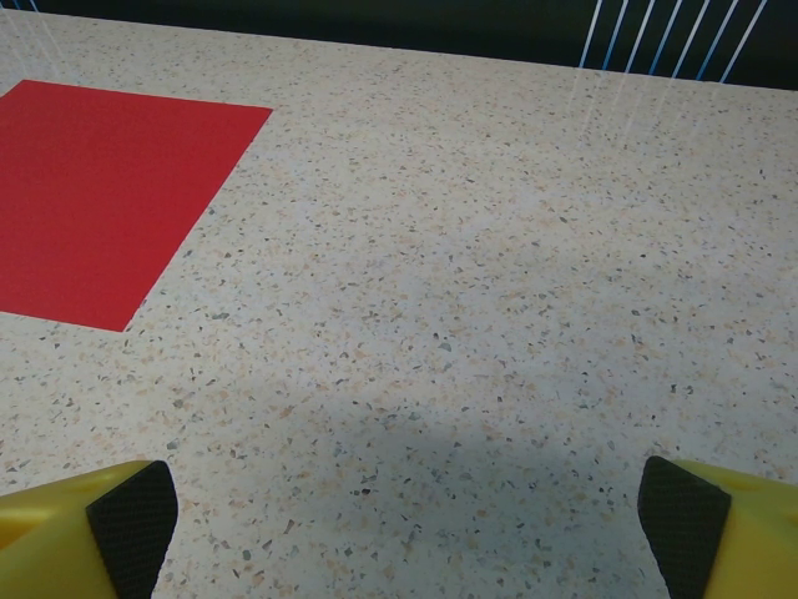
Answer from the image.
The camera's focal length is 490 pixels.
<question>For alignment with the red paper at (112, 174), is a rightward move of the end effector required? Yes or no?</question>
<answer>no</answer>
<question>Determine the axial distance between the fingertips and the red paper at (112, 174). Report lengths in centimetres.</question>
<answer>About 22 cm along the axis.</answer>
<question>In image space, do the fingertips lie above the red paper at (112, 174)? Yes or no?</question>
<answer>No.</answer>
